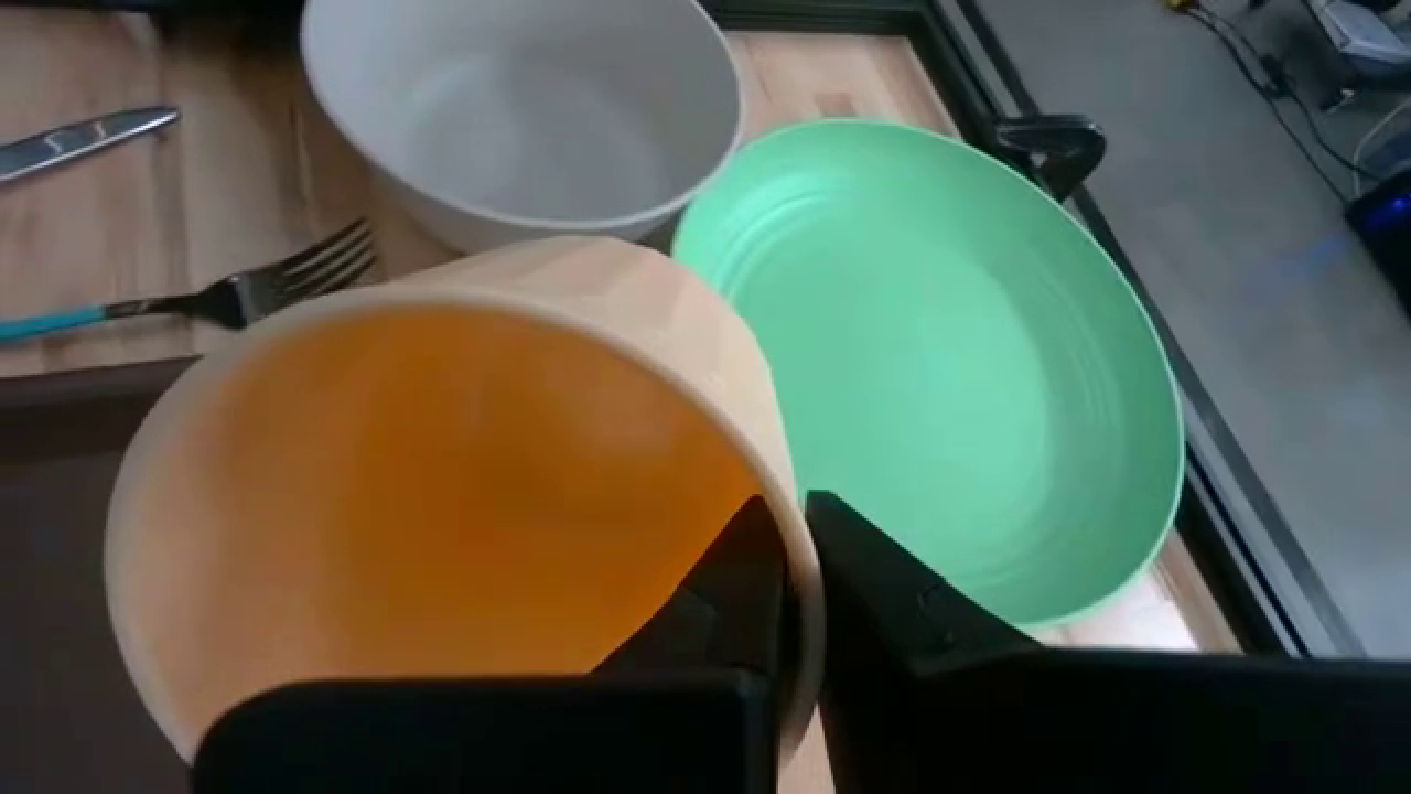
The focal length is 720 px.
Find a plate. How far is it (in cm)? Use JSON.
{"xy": [942, 312], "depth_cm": 37.0}
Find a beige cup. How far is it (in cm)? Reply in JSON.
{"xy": [437, 477], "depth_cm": 13.5}
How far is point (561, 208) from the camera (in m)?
0.329
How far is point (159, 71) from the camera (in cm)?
29.9
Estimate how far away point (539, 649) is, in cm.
13.0
